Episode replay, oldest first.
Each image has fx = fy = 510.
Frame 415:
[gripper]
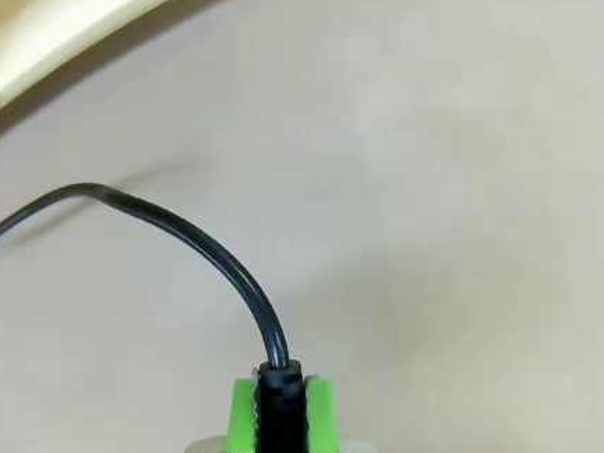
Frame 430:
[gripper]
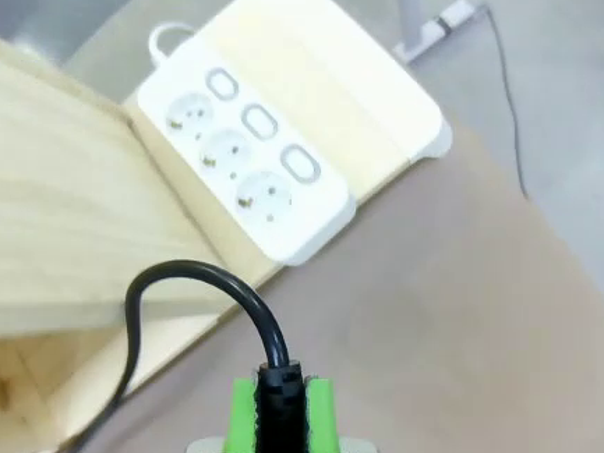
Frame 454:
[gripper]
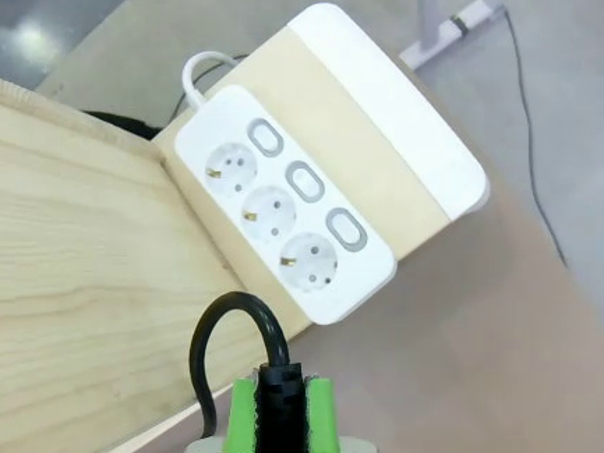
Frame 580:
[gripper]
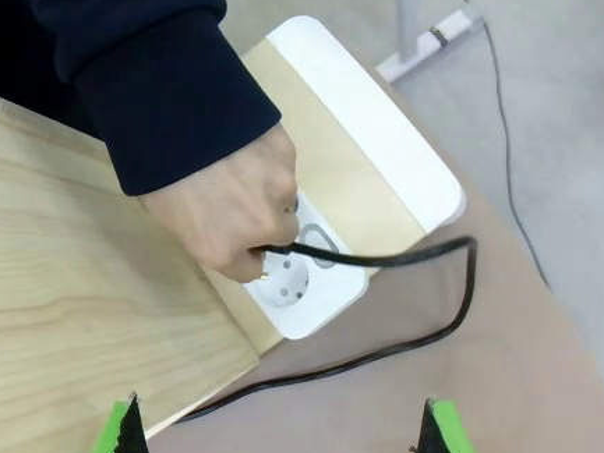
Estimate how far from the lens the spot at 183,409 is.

Roughly 22.6 centimeters from the viewpoint.

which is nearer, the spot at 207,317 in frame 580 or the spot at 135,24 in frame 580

Looks like the spot at 135,24 in frame 580.

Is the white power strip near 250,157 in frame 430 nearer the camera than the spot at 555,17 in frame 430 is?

Yes.

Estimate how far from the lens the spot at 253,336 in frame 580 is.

Approximately 35.9 centimeters.

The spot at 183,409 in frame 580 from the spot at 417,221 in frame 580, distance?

It comes to 20.9 centimeters.

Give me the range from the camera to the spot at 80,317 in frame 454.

Maybe 18.2 centimeters.

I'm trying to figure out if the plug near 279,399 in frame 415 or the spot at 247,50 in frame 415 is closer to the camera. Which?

Going with the plug near 279,399 in frame 415.

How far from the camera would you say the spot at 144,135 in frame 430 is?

About 39.2 centimeters.

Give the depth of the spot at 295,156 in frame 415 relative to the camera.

Looks like 31.0 centimeters.

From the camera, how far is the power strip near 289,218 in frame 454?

About 33.1 centimeters.

